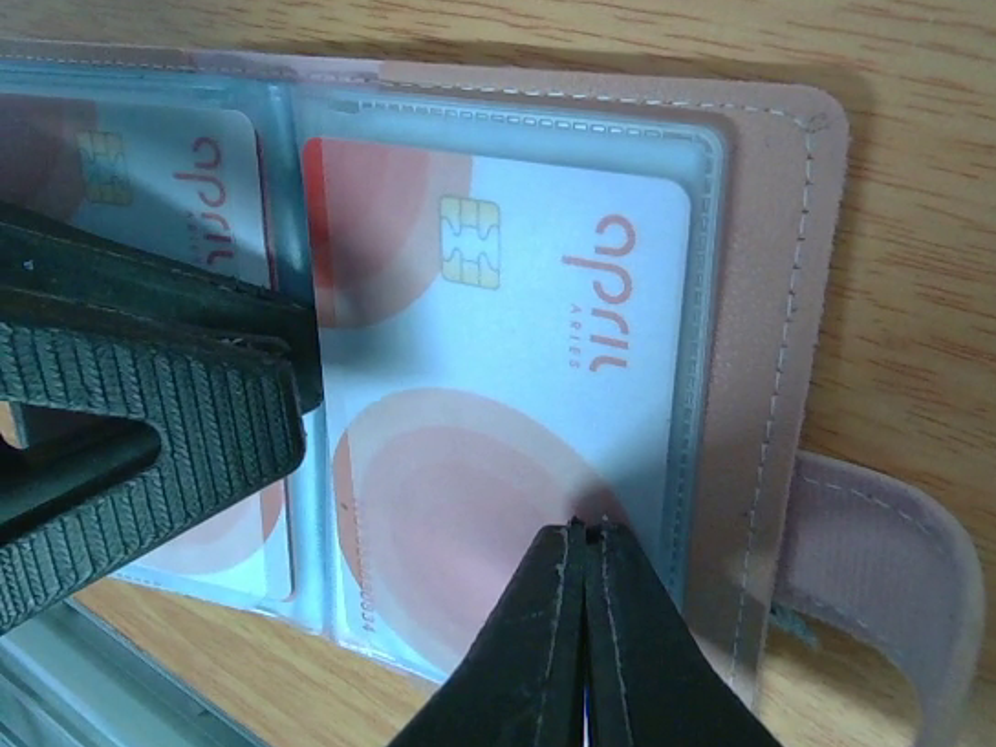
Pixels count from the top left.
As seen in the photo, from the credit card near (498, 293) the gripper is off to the right.
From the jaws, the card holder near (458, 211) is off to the left as seen in the photo.
